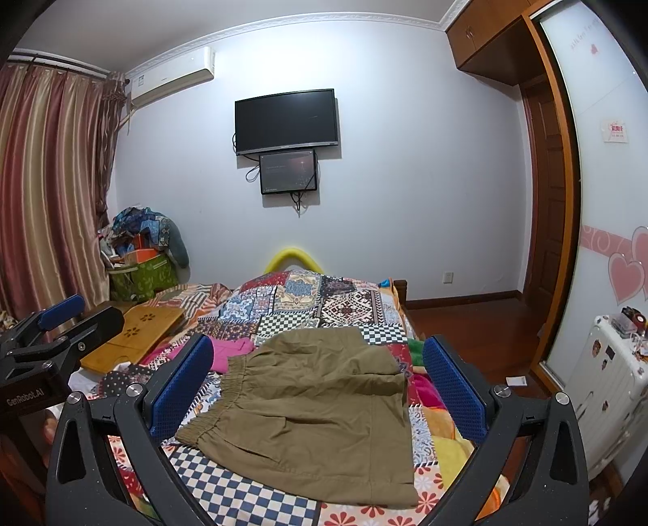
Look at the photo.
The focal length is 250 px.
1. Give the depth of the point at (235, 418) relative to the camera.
Around 35.1 cm.
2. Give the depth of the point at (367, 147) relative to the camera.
Around 159.7 cm.
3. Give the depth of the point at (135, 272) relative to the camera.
Around 147.2 cm.
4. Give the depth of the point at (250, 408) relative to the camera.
Around 39.0 cm.
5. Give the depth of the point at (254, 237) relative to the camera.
Around 183.1 cm.
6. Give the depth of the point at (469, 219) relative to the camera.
Around 169.9 cm.
